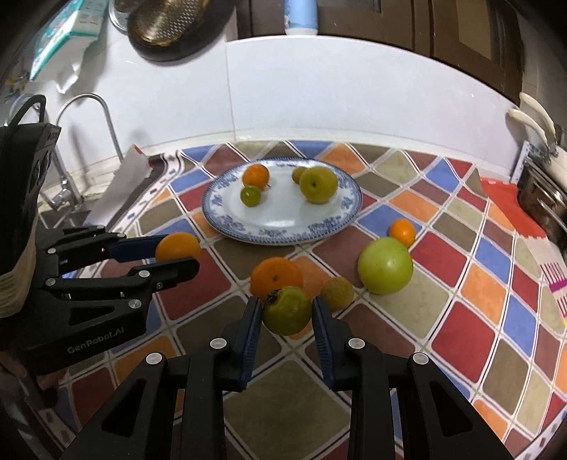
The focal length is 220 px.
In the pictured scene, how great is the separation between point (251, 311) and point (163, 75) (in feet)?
1.52

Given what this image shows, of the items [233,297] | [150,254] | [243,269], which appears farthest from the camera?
[243,269]

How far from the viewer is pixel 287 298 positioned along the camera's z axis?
113 mm

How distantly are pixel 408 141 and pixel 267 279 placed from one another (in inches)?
15.73

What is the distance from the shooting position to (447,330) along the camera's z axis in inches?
5.81

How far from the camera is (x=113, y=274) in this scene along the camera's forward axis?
204 millimetres

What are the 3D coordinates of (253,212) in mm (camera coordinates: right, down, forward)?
(-42, -39, 274)

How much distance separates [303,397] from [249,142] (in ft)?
1.29

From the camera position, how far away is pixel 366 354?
0.227 feet

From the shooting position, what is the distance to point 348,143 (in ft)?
1.16

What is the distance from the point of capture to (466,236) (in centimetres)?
23.4

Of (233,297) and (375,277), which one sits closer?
(375,277)

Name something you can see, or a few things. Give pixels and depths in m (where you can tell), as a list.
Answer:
- green persimmon [287,310]: 0.110 m
- faucet [111,126]

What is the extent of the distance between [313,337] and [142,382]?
131 millimetres

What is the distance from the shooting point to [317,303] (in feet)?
0.36

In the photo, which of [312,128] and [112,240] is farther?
[312,128]

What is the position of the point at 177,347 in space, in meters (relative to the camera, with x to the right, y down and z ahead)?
(-0.091, 0.087, 0.150)

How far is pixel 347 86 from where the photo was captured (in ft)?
0.99
